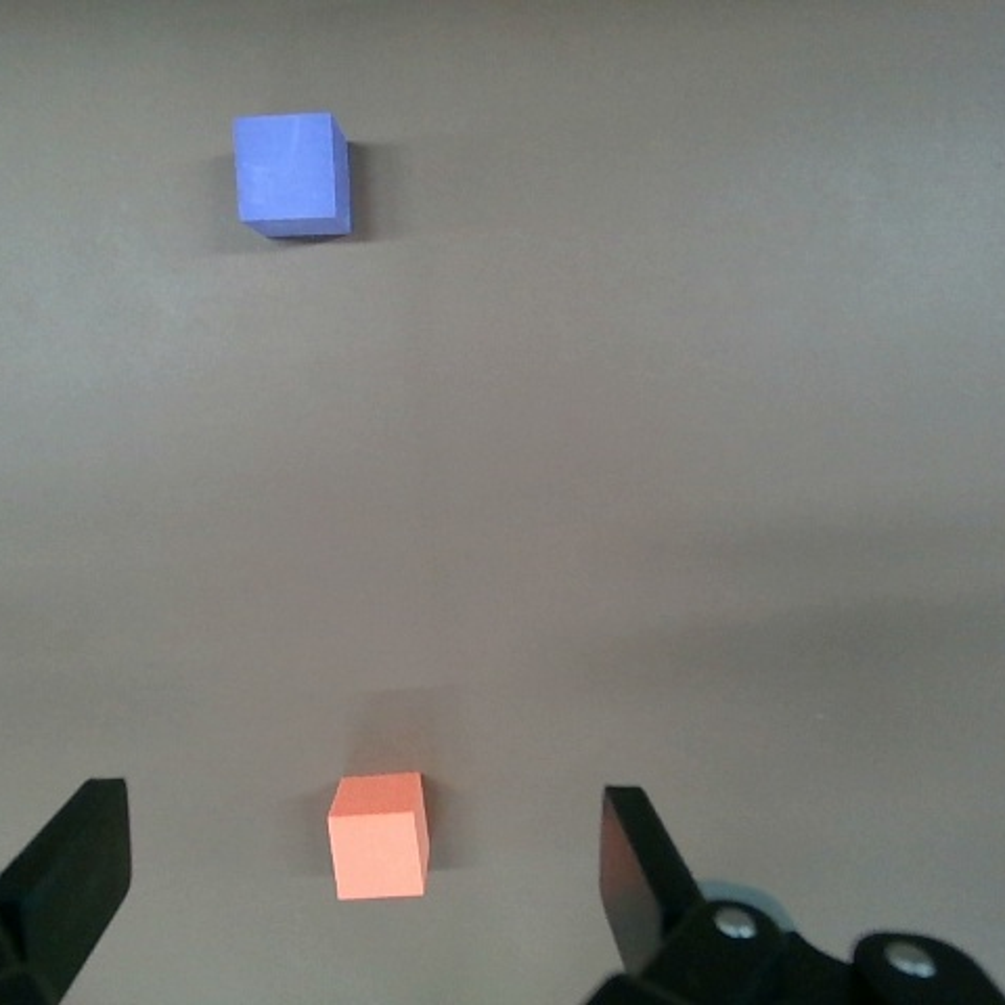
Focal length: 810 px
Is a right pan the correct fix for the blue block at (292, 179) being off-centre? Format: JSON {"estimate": "no"}
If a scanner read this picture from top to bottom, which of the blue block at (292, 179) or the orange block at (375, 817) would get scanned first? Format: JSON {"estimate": "the blue block"}
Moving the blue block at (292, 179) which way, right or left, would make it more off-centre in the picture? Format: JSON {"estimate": "left"}
